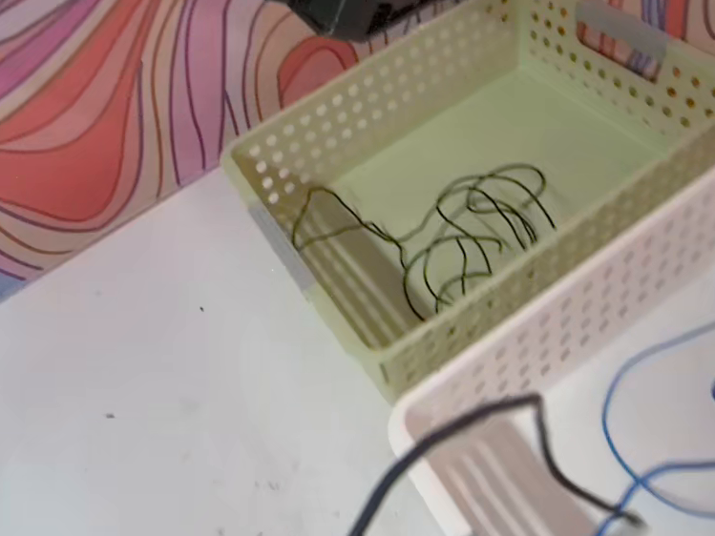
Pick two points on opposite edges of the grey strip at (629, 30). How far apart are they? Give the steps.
Actual span: about 7.6 cm
Opposite edges: (576, 4), (667, 49)
Span in the image = sqrt((667 - 576)^2 + (49 - 4)^2) = 102 px
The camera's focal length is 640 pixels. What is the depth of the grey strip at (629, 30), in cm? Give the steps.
Distance from the camera = focal length * actual span / span in the image = 640 * 7.6 / 102 = 47.7 cm
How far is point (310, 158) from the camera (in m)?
0.510
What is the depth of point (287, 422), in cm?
41.3
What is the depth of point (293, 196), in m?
0.520
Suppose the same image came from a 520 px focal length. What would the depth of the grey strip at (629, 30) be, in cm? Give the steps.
Distance from the camera = focal length * actual span / span in the image = 520 * 7.6 / 102 = 38.7 cm
